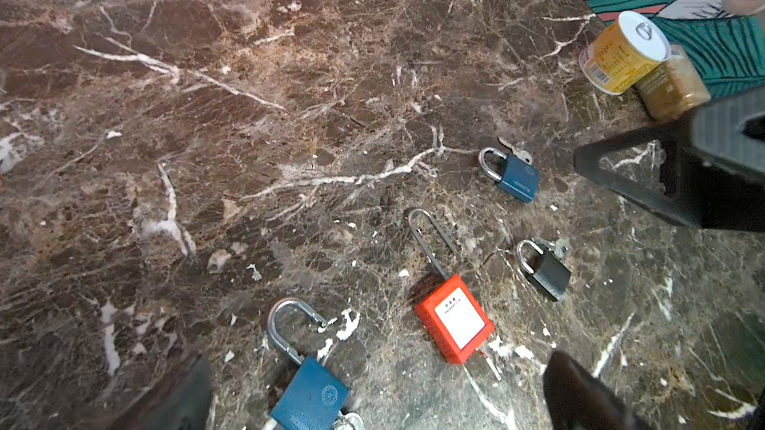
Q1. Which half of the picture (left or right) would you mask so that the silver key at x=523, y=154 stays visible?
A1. left

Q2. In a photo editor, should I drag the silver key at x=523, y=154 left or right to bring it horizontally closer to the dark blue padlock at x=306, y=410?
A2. left

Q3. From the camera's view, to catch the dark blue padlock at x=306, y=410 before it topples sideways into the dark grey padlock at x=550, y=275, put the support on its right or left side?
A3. right

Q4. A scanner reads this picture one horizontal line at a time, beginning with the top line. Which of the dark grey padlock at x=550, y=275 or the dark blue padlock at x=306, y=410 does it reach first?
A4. the dark grey padlock

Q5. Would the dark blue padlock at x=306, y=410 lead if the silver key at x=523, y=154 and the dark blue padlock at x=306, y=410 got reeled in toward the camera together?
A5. yes

